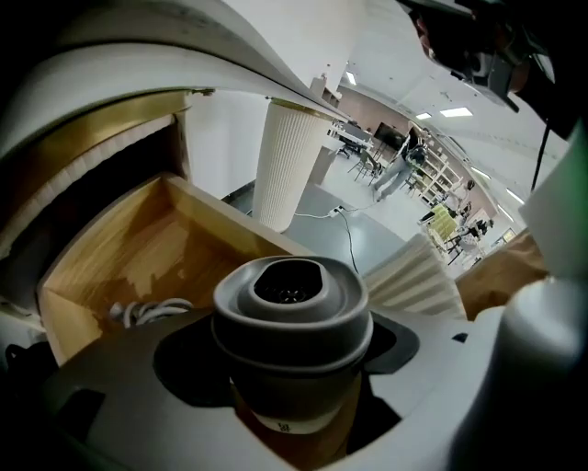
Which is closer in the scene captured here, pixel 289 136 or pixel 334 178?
pixel 289 136

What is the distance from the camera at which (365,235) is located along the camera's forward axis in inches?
44.83

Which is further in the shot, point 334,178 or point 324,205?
point 334,178

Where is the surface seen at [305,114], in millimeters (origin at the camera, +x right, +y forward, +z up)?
(44, 373, 399)

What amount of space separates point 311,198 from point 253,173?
570 millimetres

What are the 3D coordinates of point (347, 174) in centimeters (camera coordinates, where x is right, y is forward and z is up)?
(124.5, 283.5, 135.6)

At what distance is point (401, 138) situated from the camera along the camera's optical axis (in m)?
3.63

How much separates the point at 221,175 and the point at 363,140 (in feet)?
12.64

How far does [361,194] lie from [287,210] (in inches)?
84.44

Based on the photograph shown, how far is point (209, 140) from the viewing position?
47.4cm

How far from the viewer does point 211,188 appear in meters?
0.69

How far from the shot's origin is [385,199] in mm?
2557

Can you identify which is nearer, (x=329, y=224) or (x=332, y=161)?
(x=329, y=224)

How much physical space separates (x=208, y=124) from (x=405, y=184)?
526.7 centimetres

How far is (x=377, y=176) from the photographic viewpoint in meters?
3.25

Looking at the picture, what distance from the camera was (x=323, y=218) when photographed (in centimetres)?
110.7

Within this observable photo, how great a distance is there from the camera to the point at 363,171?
3.20 metres
